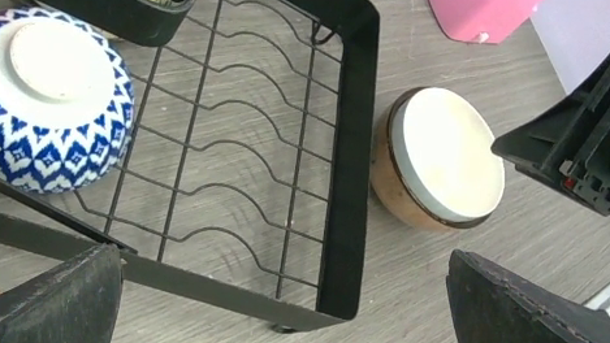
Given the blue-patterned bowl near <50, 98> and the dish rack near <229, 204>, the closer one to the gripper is the blue-patterned bowl.
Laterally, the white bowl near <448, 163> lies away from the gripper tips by 13.2 centimeters right.
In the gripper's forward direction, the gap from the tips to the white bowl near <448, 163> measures 23.1 centimeters.
